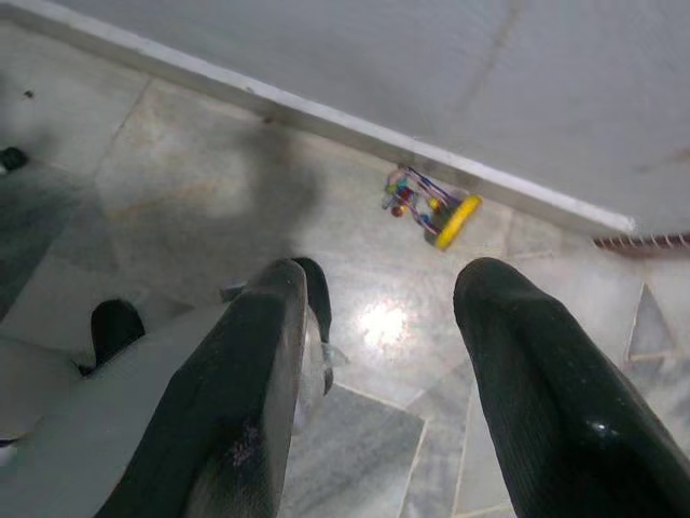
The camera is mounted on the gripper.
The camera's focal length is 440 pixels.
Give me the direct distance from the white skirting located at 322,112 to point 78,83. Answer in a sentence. I get 0.384 m.
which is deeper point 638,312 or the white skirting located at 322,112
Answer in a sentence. Point 638,312 is further away.
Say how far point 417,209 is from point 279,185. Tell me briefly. Roughly 0.205 m.
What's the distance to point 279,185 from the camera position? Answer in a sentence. The camera is 0.645 m from point 279,185.
